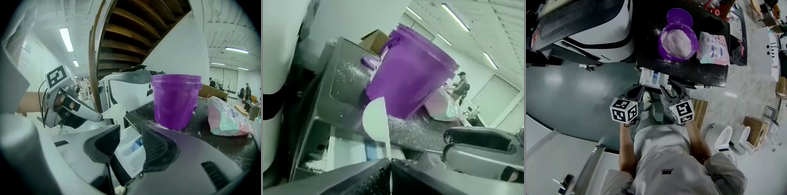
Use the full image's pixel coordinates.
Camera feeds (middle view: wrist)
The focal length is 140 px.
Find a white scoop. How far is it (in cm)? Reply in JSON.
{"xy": [376, 120], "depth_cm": 14.0}
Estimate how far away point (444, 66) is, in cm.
23.1
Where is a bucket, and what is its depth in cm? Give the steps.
Pixel: (408, 82)
Edge pixels: (381, 61), (435, 91)
Size in the image = √((435 − 381)² + (91 − 61)²) = 62 px
Real size ≈ 12.1 cm
Depth = focal length × real size / size in the image = 140 × 12.1 / 62 = 27.3 cm
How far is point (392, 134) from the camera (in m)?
0.240
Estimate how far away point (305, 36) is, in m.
1.007
